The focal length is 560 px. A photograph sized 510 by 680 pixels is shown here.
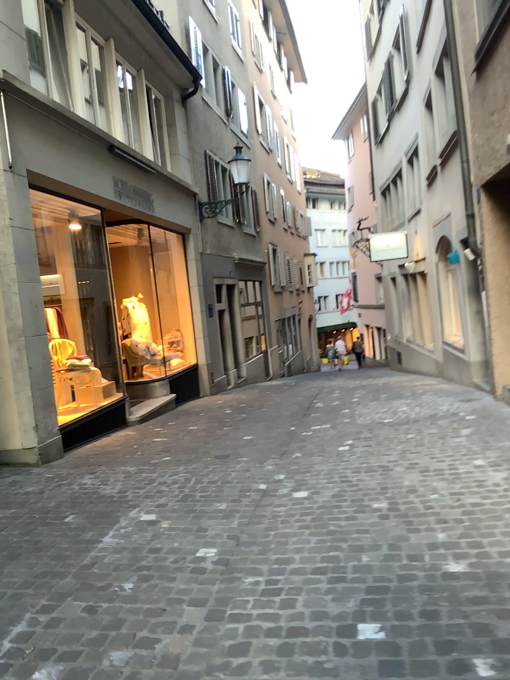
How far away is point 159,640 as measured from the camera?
2312 mm

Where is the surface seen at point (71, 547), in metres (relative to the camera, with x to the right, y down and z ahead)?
(-1.07, 1.26, 3.31)

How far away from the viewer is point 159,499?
410 cm

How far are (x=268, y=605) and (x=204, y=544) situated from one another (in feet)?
2.69

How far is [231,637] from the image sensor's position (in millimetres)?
2287

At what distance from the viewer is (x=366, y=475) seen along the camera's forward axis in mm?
4250

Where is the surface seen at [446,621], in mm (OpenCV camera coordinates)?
(753, 1130, 2207)

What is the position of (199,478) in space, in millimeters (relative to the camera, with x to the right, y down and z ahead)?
(-446, 1189, 4609)

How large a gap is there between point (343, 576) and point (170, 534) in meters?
1.19

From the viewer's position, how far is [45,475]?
487cm

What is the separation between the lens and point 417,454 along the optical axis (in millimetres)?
4617

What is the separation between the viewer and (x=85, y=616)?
253 cm

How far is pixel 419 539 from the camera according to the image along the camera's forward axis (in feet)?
9.84

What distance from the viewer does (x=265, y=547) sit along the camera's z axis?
313 centimetres
